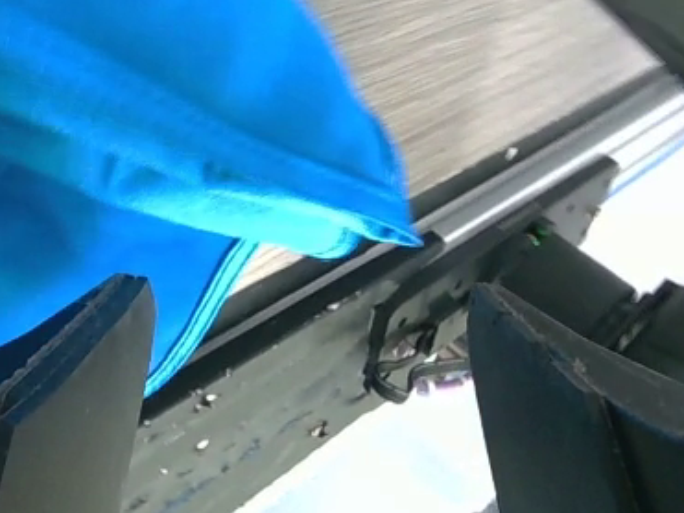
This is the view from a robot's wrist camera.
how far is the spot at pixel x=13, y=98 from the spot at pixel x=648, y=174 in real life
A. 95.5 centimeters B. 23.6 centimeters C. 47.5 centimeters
C. 47.5 centimeters
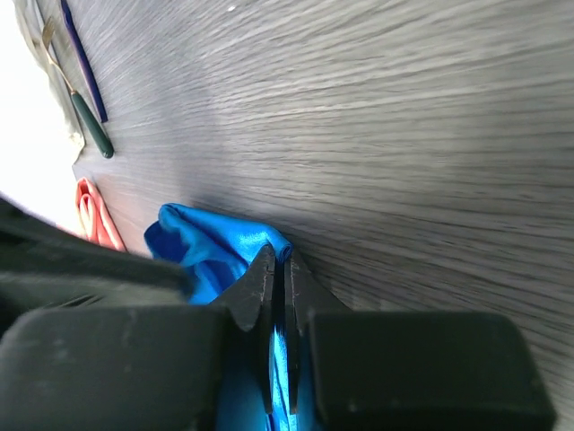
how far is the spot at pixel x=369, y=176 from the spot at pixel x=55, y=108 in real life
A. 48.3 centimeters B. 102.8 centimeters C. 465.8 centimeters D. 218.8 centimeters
A. 48.3 centimeters
